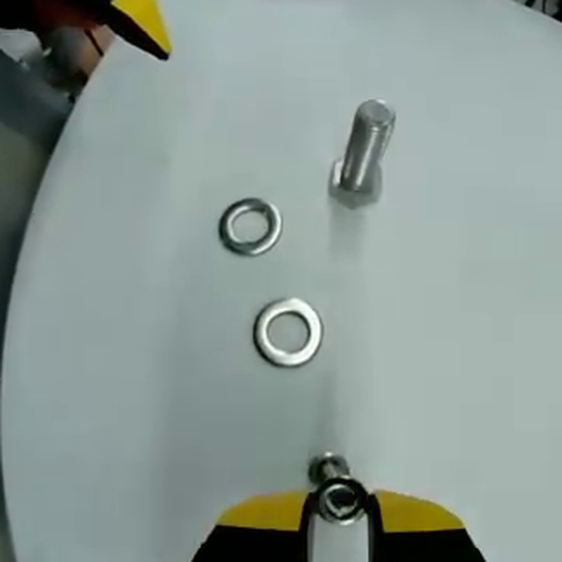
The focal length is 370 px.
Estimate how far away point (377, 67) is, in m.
0.237
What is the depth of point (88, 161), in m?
0.201
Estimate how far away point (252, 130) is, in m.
0.214
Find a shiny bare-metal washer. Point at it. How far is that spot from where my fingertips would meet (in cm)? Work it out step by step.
Where the fingertips would meet: at (337, 502), depth ≈ 12.5 cm
Shiny bare-metal washer: at (299, 308), depth ≈ 19.3 cm
Ahead = object depth − fingertip depth = 19.3 − 12.5 = 6.8 cm
Right of the fingertips ≈ -1.8 cm
Down from the fingertips ≈ -7.5 cm
Straight-line distance = √(ahead² + right² + down²) = √(6.8² + (-1.8)² + (-7.5)²) = 10.3 cm
